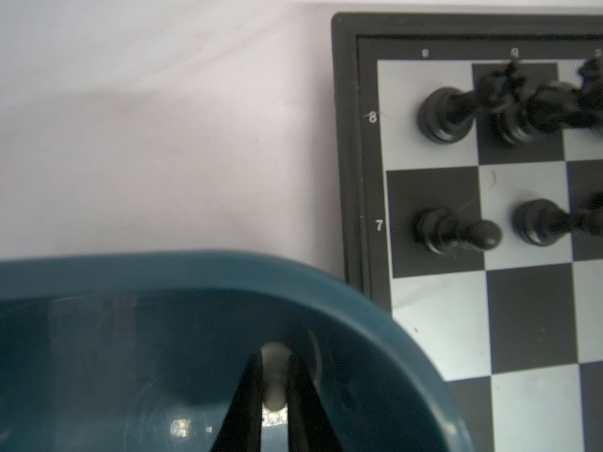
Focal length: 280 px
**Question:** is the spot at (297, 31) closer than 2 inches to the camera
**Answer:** No.

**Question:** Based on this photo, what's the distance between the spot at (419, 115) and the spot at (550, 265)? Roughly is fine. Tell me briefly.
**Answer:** The estimated distance from the spot at (550, 265) to the spot at (419, 115) is 3 inches.

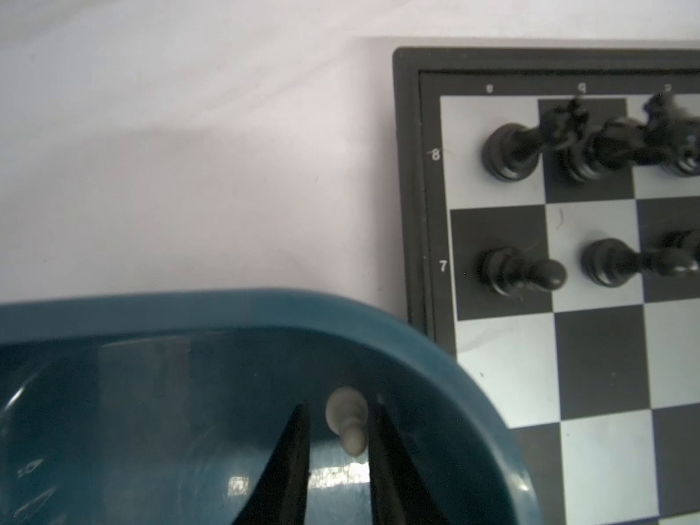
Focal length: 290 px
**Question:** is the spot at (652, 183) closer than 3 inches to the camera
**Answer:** No.

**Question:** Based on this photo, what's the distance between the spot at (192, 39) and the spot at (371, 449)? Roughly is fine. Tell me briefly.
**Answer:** The estimated distance from the spot at (371, 449) to the spot at (192, 39) is 6 inches.

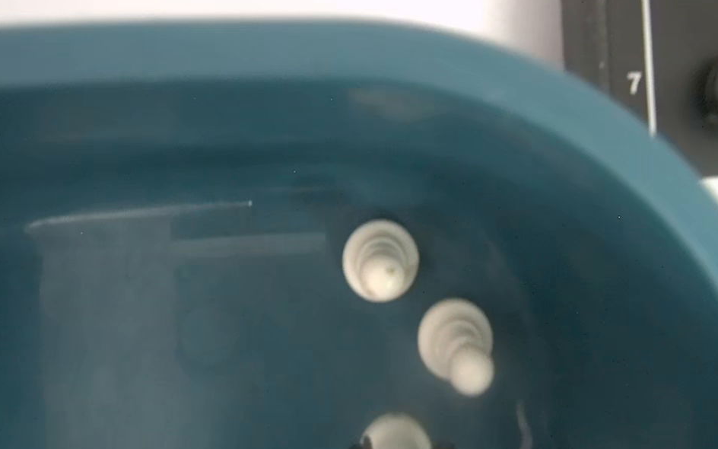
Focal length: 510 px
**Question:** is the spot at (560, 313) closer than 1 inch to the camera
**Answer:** No.

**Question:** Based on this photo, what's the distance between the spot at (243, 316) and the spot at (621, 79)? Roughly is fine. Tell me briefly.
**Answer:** The estimated distance from the spot at (621, 79) to the spot at (243, 316) is 3 inches.

